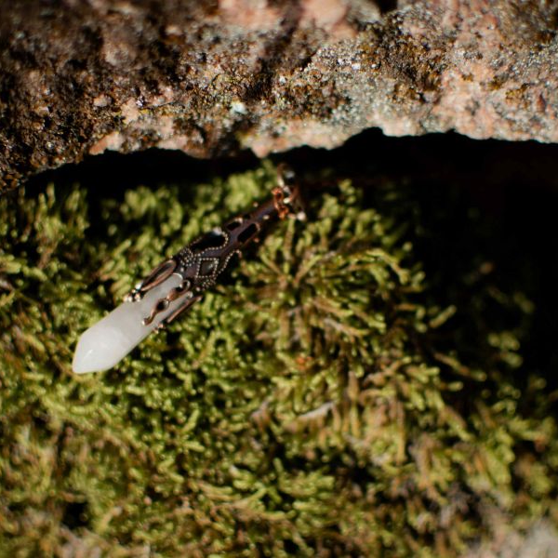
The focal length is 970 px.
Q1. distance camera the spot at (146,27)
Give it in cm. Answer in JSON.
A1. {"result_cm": 15.2}

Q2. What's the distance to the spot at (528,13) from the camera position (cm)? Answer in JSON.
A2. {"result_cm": 15.4}

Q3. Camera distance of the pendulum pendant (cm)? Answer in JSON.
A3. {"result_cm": 17.6}

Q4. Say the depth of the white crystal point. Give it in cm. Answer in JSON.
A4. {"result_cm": 17.2}

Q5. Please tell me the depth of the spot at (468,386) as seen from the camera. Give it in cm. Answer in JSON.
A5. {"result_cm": 20.0}

